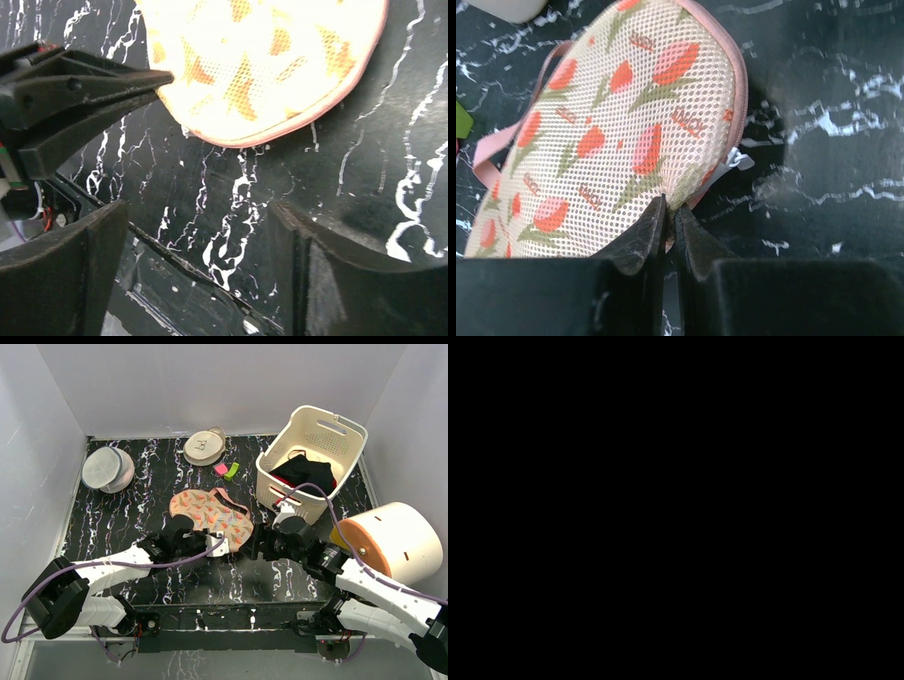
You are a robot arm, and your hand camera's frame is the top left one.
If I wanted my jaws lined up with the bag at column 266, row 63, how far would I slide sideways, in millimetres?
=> 45 mm right.
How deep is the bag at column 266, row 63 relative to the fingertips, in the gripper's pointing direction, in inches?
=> 4 in.
